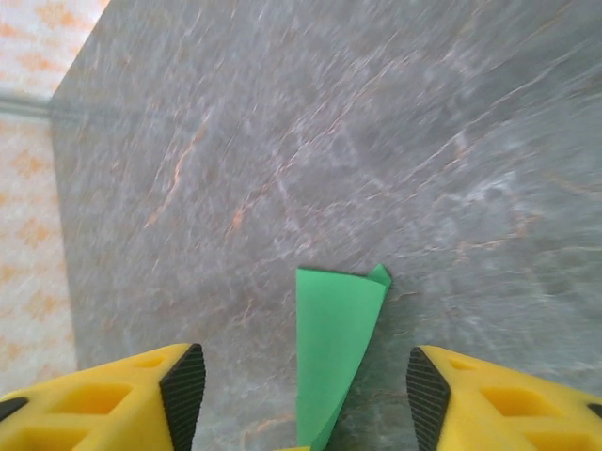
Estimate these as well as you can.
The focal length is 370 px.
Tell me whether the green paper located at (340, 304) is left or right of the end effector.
right
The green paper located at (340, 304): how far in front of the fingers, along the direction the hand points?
approx. 13.3 cm
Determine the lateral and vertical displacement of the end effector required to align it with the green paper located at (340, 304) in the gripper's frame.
right by 2.4 cm, down by 8.8 cm
